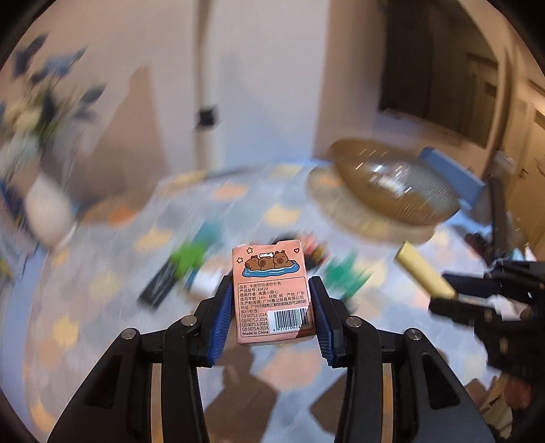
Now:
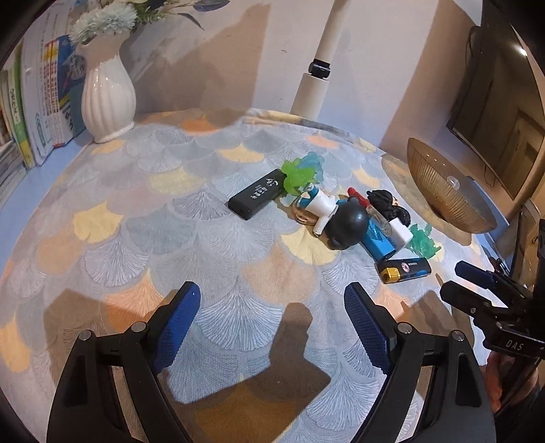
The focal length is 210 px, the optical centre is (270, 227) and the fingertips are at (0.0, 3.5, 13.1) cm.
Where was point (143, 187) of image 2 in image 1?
[86, 296]
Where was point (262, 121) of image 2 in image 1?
[174, 188]
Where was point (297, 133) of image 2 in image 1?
[203, 193]
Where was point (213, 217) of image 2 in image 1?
[130, 315]
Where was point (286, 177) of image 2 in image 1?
[179, 261]
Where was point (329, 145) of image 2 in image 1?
[238, 192]
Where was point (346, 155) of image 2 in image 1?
[258, 196]
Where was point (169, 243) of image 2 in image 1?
[106, 343]
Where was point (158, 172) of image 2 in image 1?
[94, 279]
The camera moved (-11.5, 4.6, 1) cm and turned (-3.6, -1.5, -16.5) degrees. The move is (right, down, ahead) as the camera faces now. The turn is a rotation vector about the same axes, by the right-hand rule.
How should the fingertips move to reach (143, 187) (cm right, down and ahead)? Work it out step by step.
Match in image 1: (86, 296)
Lens distortion: too large to triangulate
Estimated depth ~ 17.3 cm
Right of the camera ~ -12.2 cm
Down from the camera ~ -3.9 cm
From the fingertips = (right, down, depth) - fingertips = (-12.2, -3.9, 17.3) - (0.0, 3.5, 13.1) = (-12.2, -7.4, 4.2) cm
Would closing now pinch that exact spot? no
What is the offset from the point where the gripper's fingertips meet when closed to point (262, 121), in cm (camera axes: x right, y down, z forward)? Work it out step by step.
Match in image 1: (174, 188)
Lens distortion: too large to triangulate
Estimated depth ~ 30.2 cm
Right of the camera ~ -1.2 cm
Down from the camera ~ -16.9 cm
From the fingertips = (right, down, depth) - fingertips = (-1.2, -16.9, 30.2) - (0.0, 3.5, 13.1) = (-1.2, -20.4, 17.1) cm
Would closing now pinch that exact spot? no
